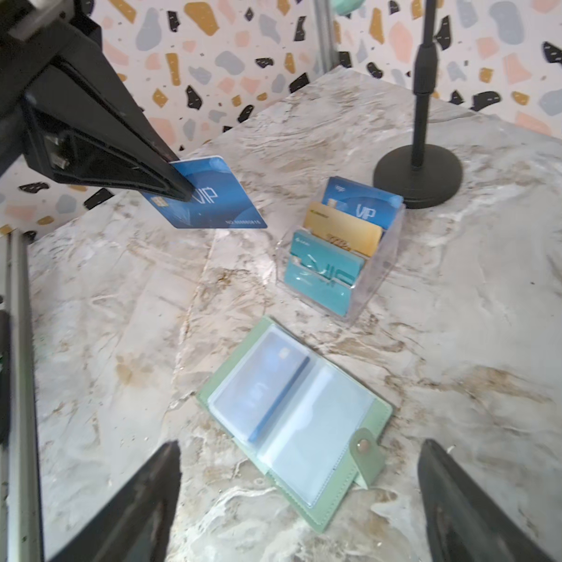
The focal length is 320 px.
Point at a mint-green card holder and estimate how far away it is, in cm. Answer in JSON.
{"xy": [360, 463], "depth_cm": 22.4}
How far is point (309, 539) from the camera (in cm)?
23.0
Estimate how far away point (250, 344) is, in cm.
32.7
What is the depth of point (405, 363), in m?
0.290
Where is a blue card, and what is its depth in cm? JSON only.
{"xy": [358, 200], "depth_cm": 33.9}
